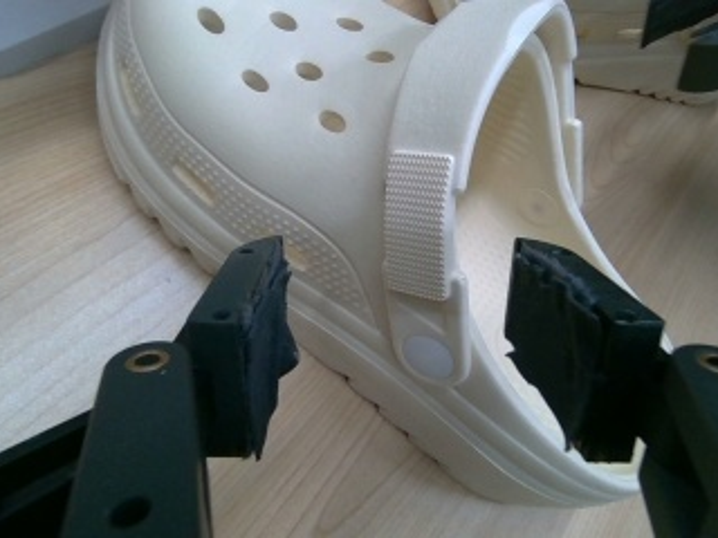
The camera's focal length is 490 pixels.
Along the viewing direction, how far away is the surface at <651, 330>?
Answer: The depth is 7.3 cm.
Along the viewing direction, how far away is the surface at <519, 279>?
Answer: The depth is 10.1 cm.
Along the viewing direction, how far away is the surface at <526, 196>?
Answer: The depth is 18.3 cm.
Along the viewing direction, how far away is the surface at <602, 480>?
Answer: The depth is 14.9 cm.
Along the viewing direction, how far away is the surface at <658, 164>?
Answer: The depth is 31.2 cm.
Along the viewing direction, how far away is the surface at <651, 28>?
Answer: The depth is 18.9 cm.
